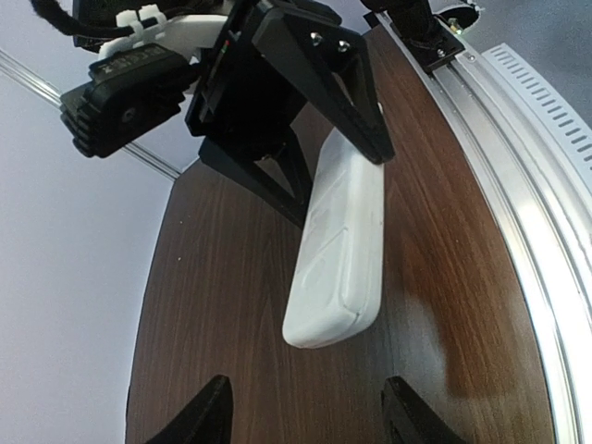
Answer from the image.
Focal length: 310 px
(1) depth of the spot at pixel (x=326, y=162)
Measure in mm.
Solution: 163 millimeters
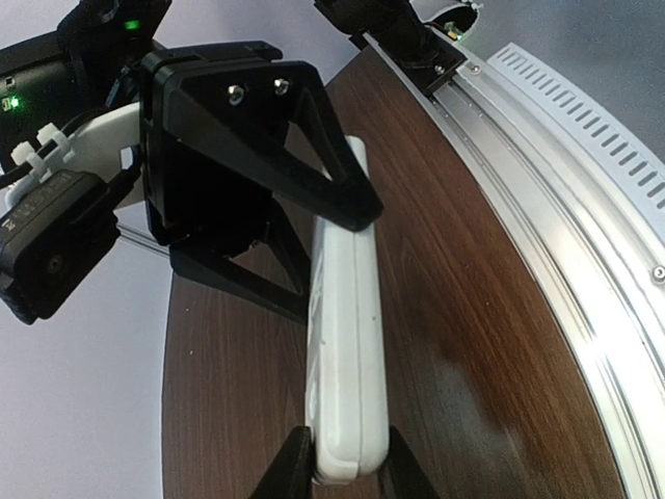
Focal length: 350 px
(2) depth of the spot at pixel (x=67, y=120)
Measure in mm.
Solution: 132 millimeters
